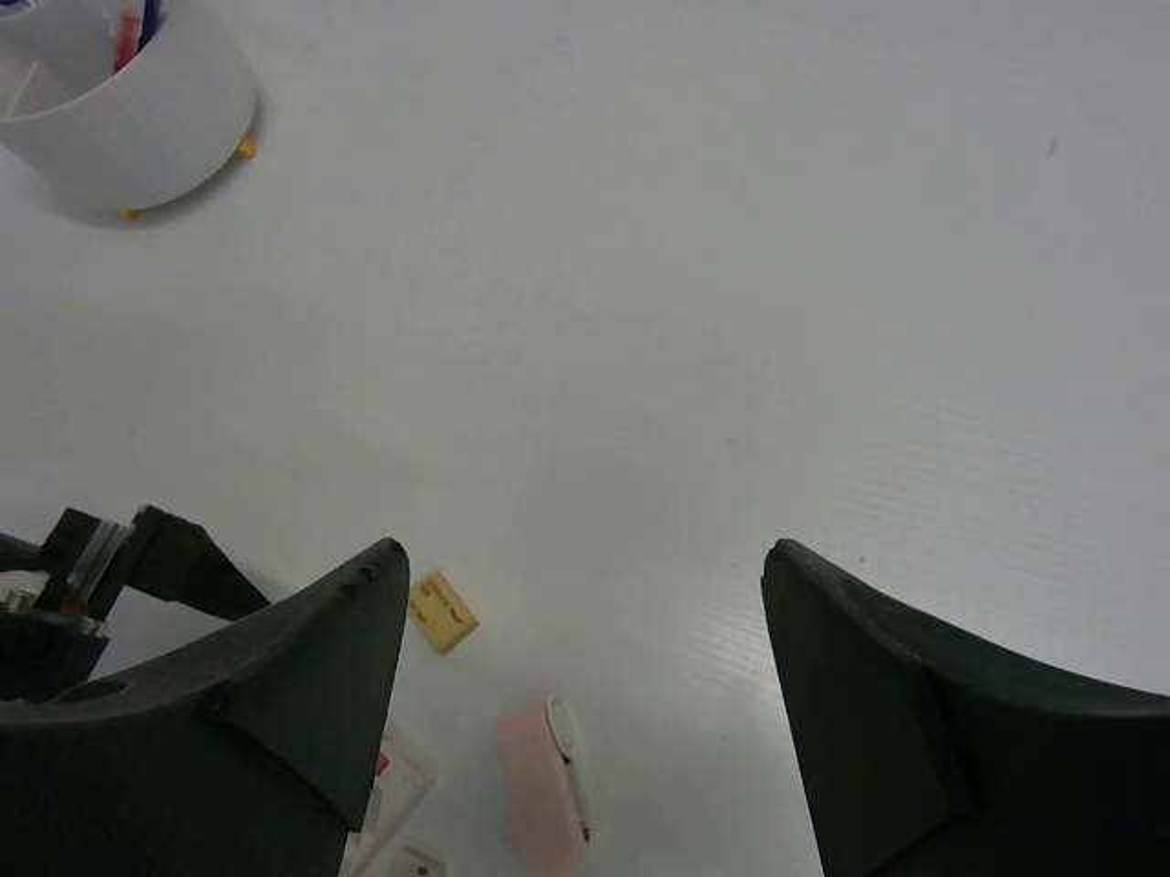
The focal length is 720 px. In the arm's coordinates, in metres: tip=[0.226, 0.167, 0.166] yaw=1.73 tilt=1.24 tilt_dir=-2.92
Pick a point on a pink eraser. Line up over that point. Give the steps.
Pink eraser: pixel (551, 826)
Going straight down, the gripper lands at: (666, 653)
Offset right in the image ~ -0.042 m
Offset up in the image ~ -0.064 m
Image right, in the arm's axes = (cos(yaw), sin(yaw)) = (cos(1.73), sin(1.73)) = (-0.159, 0.987)
Image up, in the arm's axes = (-sin(yaw), cos(yaw)) = (-0.987, -0.159)
Move = offset right * image right + offset up * image up = -0.042 * (-0.159, 0.987) + (-0.064) * (-0.987, -0.159) = (0.070, -0.031) m
New position = tip + move = (0.226, 0.167) + (0.070, -0.031) = (0.296, 0.136) m
Distance to move = sqrt(0.070**2 + (-0.031)**2) = 0.077 m
Lined up to begin with (within 0.02 m)? 0.077 >= 0.02, so no
